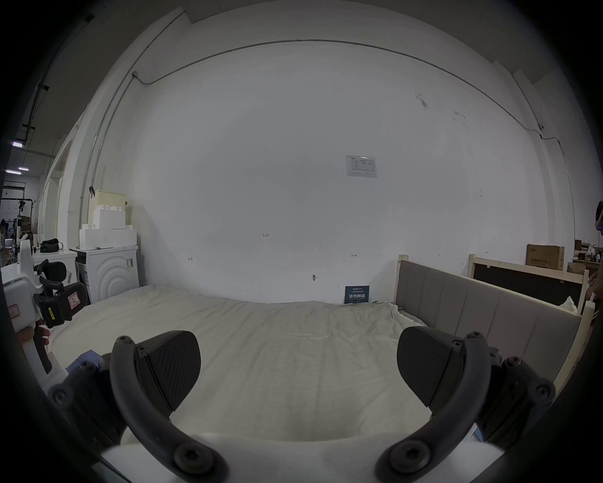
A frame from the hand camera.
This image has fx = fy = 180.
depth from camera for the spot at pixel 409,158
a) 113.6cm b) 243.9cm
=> a
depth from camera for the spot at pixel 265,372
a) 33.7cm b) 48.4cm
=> b
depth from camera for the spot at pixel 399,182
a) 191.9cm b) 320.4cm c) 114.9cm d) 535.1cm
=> c
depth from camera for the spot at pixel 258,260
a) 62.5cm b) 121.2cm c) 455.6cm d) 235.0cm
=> b
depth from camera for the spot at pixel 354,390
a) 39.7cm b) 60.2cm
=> a
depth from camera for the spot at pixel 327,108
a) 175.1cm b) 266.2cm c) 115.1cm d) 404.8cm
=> c
